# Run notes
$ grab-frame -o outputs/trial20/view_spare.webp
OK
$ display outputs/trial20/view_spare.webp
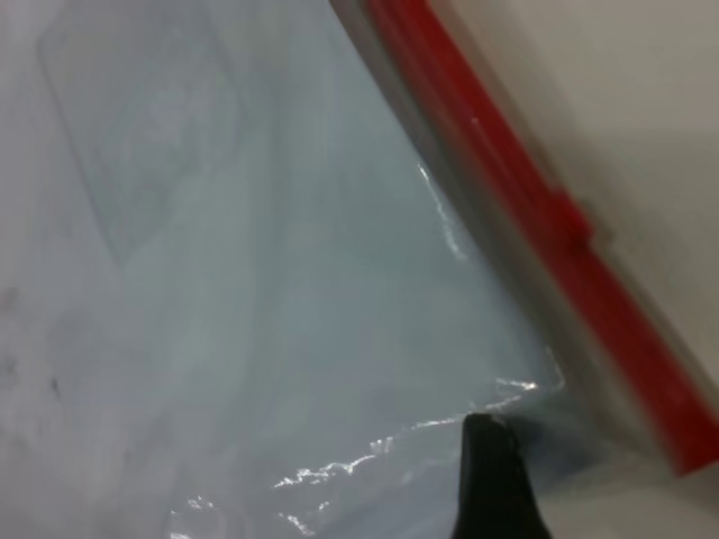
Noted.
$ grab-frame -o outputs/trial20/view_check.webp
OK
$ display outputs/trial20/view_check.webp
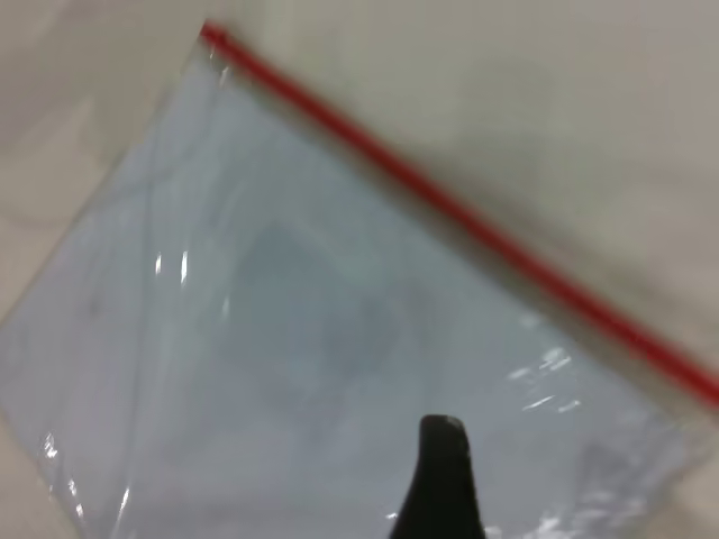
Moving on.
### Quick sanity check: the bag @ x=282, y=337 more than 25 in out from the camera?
nope

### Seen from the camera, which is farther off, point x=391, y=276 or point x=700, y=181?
point x=391, y=276

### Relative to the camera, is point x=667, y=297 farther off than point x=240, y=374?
nope

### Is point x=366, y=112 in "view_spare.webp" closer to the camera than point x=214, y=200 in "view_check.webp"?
yep

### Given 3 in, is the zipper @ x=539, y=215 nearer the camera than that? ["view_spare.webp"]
nope

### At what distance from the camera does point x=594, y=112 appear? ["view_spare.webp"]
5.6 in

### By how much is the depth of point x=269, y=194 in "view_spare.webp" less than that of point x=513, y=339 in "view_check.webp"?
3.6 in

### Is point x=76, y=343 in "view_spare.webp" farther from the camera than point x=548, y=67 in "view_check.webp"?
nope

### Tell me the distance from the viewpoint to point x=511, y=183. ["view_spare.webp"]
5.7 in

